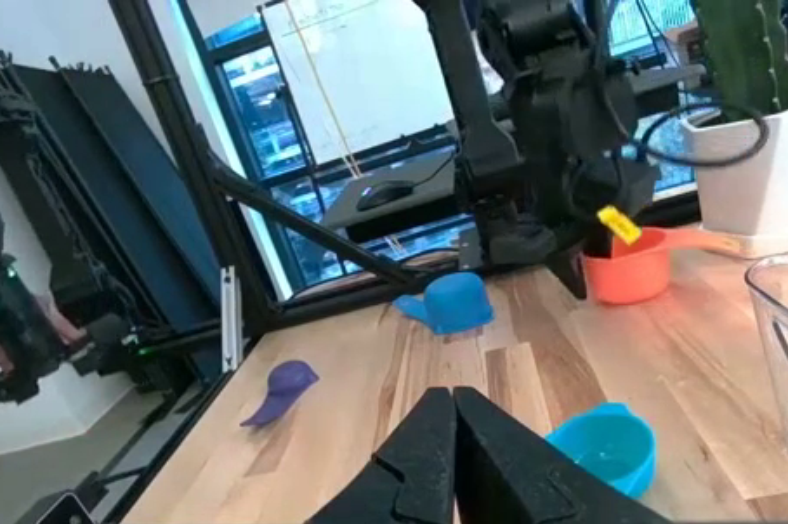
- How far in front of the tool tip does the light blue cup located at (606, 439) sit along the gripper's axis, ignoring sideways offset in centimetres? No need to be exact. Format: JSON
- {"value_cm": 20}
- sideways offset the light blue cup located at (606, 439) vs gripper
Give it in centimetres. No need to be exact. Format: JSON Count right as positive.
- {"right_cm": 11}
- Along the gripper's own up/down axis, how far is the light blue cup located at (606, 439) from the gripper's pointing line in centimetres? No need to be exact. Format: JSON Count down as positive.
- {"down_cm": 14}
